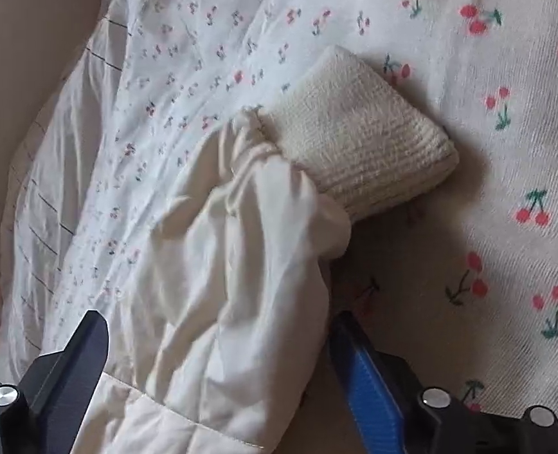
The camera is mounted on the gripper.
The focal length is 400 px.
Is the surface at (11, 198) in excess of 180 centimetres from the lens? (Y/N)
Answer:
N
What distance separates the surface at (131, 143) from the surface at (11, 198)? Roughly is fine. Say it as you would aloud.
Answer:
fifty-six centimetres
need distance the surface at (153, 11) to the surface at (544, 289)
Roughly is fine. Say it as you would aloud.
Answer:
forty-six centimetres
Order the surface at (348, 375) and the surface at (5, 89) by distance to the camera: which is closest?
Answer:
the surface at (348, 375)
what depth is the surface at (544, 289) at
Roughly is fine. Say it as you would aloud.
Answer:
nine centimetres
